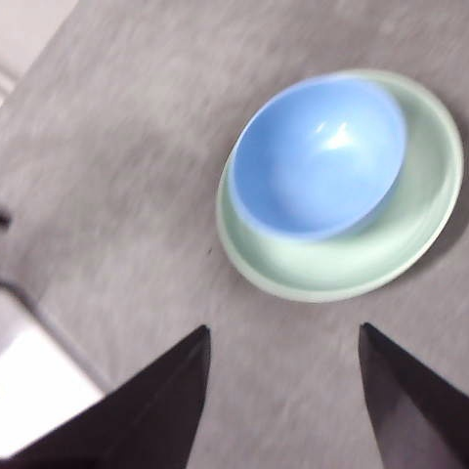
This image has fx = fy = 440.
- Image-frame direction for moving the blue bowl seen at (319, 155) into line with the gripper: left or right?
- left
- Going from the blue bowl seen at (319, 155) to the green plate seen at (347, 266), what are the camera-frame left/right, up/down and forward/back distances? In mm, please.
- right by 18 mm; down by 91 mm; back by 43 mm
